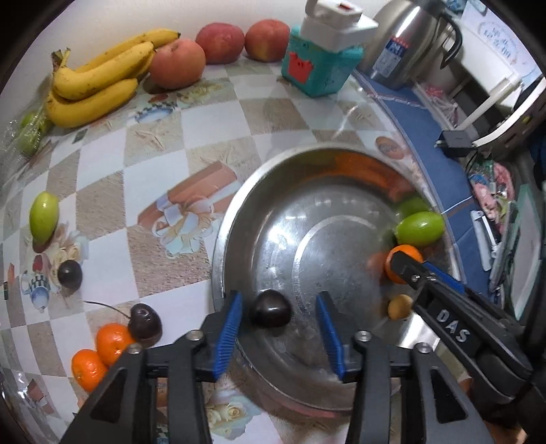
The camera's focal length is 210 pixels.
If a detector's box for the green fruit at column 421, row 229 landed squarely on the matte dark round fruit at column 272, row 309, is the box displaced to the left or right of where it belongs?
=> left
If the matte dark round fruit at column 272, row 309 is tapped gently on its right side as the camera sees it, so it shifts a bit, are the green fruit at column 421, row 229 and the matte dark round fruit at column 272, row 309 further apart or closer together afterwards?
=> further apart
